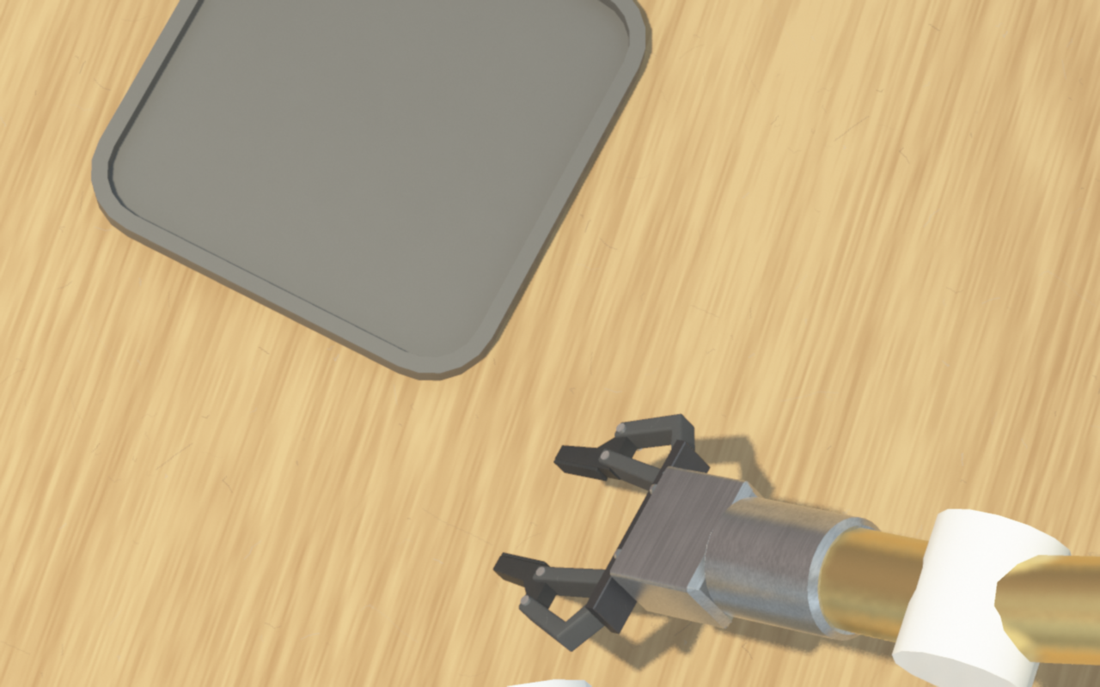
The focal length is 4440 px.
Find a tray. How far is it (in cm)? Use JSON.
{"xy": [369, 157], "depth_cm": 213.6}
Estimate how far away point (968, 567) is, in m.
1.80
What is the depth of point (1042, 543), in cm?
180.4
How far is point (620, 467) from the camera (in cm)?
198.1
